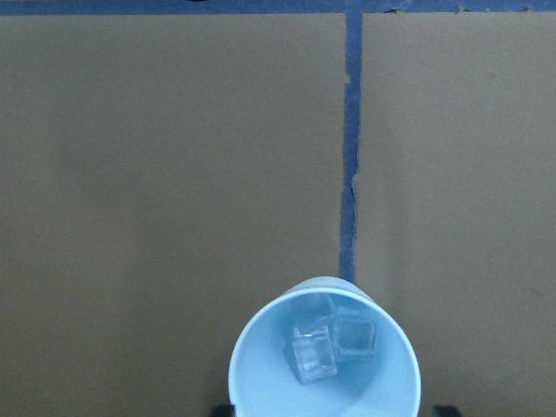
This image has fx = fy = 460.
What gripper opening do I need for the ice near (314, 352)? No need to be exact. 2 centimeters.
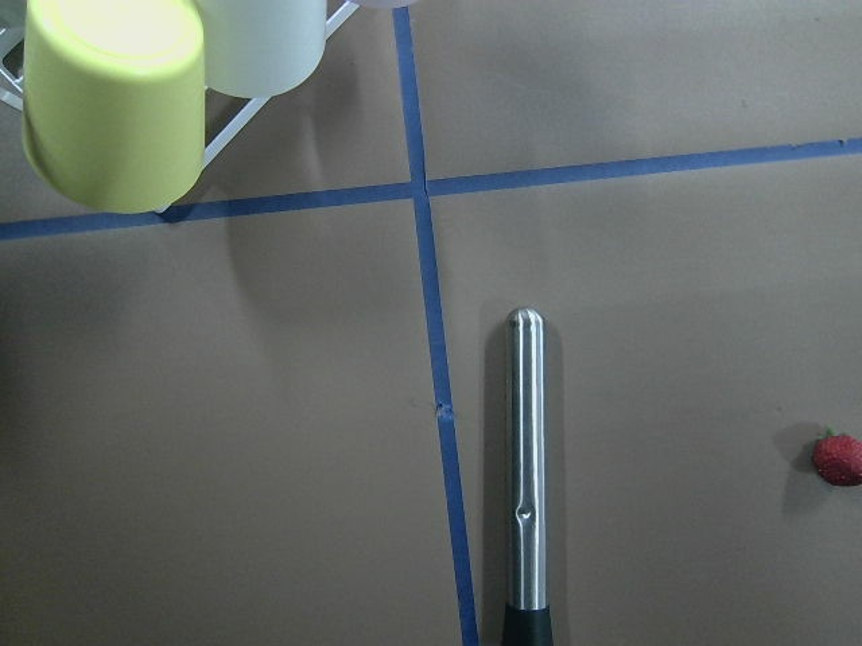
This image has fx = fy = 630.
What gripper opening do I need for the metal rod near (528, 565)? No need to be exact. 2 centimeters.
